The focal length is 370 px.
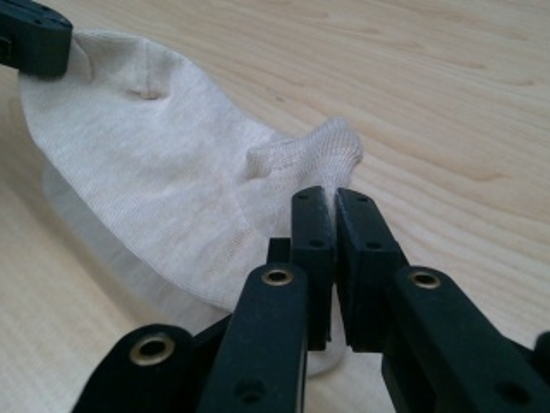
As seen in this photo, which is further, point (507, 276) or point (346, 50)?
point (346, 50)

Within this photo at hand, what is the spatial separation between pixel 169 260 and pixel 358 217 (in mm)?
60

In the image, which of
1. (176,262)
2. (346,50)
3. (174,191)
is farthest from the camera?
(346,50)

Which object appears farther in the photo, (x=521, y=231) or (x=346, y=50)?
(x=346, y=50)

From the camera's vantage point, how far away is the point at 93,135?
160 millimetres

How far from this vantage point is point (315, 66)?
26.4 cm

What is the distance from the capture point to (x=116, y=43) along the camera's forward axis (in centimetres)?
17.0

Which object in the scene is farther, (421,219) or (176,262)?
(421,219)

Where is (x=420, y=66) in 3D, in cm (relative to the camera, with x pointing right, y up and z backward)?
(10.3, 9.9, -25.7)

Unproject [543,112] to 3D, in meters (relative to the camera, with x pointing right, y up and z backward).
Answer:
(0.164, 0.057, -0.216)

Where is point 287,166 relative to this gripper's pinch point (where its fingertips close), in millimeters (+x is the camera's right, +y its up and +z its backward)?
(-12, 20, -13)

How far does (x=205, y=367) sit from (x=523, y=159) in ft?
0.66

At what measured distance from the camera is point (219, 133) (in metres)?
0.16

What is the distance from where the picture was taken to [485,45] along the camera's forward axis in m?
0.27

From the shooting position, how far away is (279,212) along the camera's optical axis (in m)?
0.12

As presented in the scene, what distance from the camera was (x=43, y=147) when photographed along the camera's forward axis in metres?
0.16

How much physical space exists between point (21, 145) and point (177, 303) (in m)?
0.15

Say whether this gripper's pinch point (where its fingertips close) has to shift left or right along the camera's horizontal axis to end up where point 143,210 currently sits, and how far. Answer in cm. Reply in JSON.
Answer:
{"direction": "left", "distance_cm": 6.1}

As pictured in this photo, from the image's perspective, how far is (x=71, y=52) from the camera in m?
0.17

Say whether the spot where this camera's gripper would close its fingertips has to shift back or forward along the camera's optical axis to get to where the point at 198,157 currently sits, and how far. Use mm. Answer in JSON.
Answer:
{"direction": "forward", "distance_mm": 39}

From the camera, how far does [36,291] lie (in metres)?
0.16

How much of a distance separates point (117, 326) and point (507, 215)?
0.18m

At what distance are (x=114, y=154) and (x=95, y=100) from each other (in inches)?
1.35

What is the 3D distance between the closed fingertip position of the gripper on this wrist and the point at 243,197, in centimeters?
3.4

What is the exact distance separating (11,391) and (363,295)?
0.14m

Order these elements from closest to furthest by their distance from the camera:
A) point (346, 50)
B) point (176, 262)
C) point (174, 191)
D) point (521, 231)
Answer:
point (176, 262), point (174, 191), point (521, 231), point (346, 50)

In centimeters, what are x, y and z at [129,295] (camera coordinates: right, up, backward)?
(-6.0, -3.7, -15.8)
